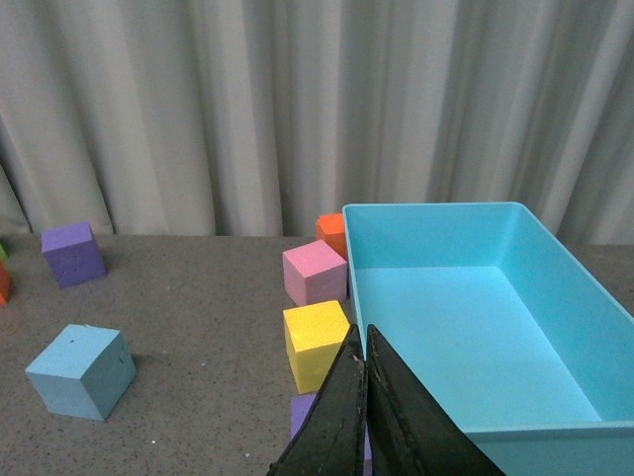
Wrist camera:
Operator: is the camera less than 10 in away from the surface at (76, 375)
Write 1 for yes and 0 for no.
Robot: 0
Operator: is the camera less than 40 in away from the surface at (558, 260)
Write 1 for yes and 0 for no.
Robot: 1
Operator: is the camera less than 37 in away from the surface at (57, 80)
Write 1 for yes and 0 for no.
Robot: 1
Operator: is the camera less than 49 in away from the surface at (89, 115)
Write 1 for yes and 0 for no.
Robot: 1
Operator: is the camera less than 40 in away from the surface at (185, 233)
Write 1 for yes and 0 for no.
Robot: 1
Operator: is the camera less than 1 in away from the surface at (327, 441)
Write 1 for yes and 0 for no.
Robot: 0
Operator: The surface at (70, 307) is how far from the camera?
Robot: 20.4 in.
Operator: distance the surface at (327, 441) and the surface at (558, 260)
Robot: 18.4 in.
